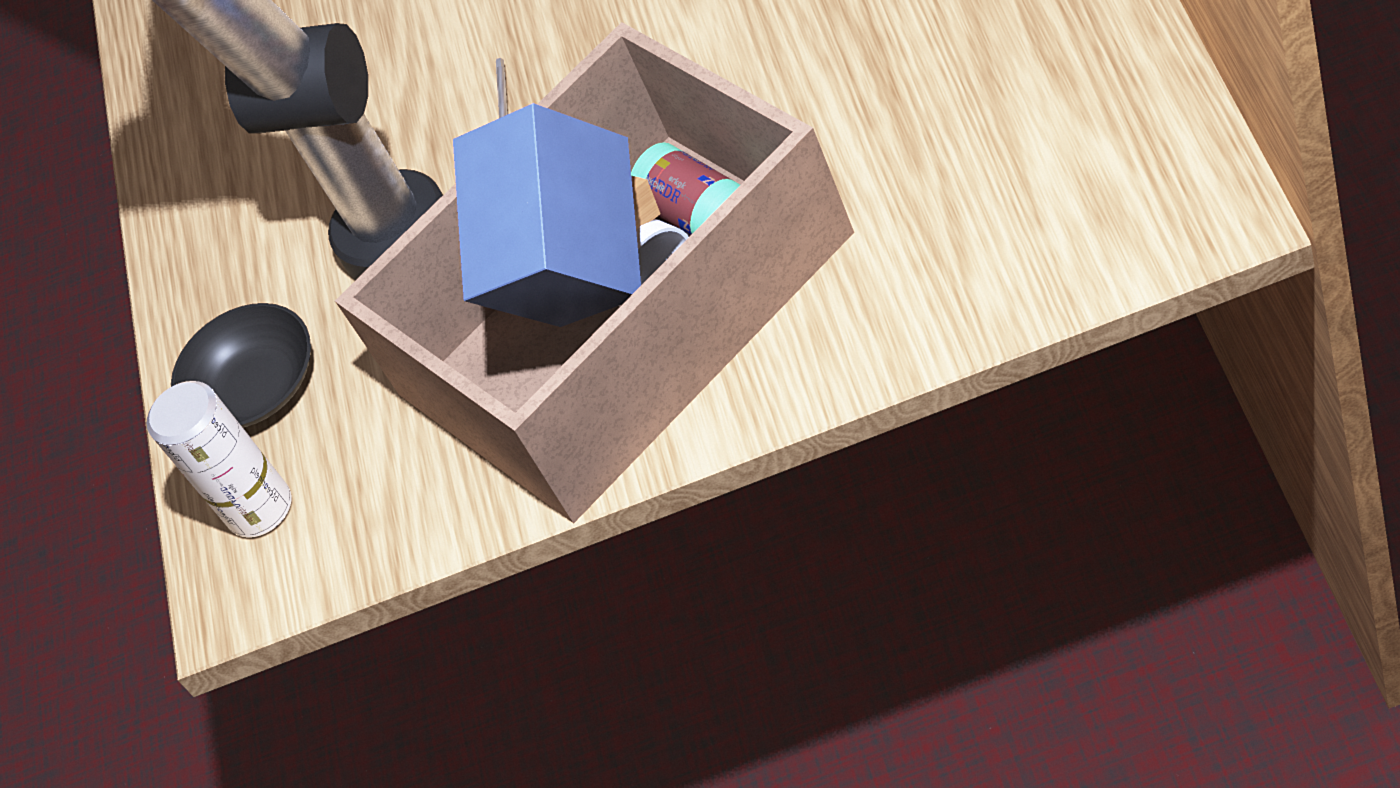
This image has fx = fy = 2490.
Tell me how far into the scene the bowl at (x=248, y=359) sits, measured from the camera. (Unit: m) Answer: Its depth is about 1.92 metres.
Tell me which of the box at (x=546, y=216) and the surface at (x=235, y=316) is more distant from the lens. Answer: It's the surface at (x=235, y=316).
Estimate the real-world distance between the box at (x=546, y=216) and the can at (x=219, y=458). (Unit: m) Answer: My estimate is 0.30 metres.
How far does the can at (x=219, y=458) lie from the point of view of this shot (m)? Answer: It's 1.75 metres away.
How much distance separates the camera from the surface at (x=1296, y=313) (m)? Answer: 1.88 metres from the camera.
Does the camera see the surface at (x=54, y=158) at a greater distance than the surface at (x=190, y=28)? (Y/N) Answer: Y
